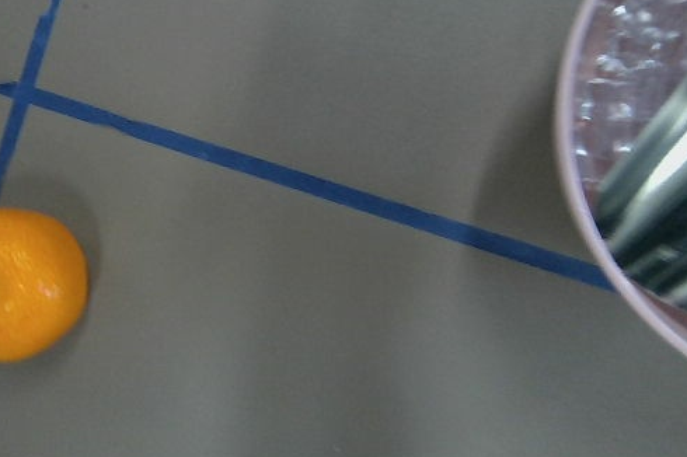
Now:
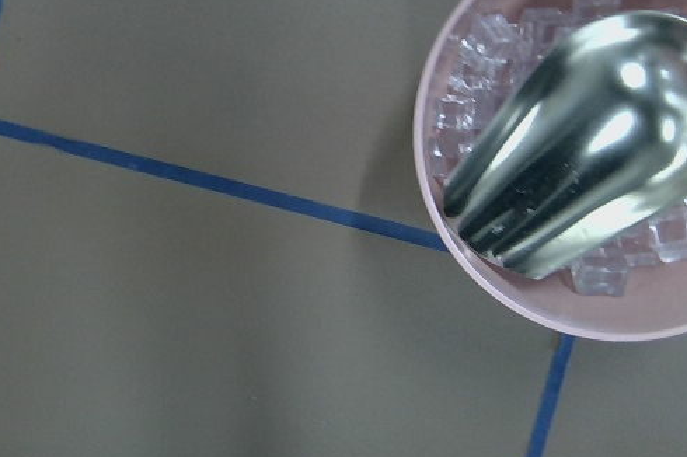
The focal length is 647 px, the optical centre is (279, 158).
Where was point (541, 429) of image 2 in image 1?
out of view
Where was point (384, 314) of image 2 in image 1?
[499, 353]
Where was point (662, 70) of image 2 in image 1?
out of view
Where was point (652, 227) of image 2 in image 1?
out of view
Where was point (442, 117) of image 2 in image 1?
[588, 105]
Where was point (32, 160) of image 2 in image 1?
[93, 143]
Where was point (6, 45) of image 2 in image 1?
[72, 14]
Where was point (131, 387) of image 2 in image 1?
[187, 414]
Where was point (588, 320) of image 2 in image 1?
out of view
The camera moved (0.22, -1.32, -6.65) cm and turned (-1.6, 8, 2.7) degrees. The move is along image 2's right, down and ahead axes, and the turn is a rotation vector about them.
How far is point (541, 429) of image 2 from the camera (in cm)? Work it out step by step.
Match in image 1: out of view, so can't triangulate
Estimated depth ≈ 40.7 cm
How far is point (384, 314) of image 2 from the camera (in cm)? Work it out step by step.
Match in image 1: (499, 353)
Lens distortion: small
Without the rotation = (499, 353) rotated by (1.6, -8, -2.7) degrees = (409, 319)
Disparity in x = 409 - 384 = 25 px
Pixels from centre = 409 - 279 = 130 px
Depth = (focal length × move right - pixels from centre × move ahead) / disparity = (647 × 0.22 - 130 × (-6.65)) / 25 = (142.34 - (-864.5)) / 25 = 1006.84 / 25 = 40.3 cm
